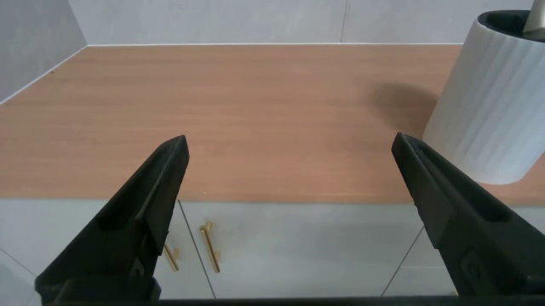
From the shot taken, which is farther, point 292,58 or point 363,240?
point 292,58

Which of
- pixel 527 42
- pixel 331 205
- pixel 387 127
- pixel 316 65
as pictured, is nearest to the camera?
pixel 527 42

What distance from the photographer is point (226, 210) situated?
408 millimetres

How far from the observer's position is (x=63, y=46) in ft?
2.437

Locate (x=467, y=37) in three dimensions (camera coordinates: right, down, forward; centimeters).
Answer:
(24.7, -14.9, 34.5)

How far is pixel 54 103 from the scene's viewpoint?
23.49 inches

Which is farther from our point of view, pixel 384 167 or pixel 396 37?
pixel 396 37

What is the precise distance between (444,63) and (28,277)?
1.118m

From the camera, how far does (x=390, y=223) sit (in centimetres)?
43.6

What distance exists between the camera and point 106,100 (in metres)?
0.596

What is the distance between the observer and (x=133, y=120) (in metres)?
0.541

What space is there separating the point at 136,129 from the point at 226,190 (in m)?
0.242

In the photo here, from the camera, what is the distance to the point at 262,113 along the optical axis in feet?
1.793

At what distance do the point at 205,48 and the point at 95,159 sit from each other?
471mm

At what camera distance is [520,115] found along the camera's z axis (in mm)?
317

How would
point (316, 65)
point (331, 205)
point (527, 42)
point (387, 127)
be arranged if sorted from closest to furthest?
point (527, 42) → point (331, 205) → point (387, 127) → point (316, 65)

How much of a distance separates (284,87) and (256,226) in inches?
12.63

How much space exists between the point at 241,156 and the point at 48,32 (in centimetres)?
64.8

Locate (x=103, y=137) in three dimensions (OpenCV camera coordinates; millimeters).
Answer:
(-307, -35, 506)

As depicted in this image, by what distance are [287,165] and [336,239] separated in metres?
0.157

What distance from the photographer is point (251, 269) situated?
57.4cm

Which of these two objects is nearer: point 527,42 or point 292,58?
point 527,42

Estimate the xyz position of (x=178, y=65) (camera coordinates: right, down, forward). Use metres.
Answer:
(-0.239, -0.236, 0.716)
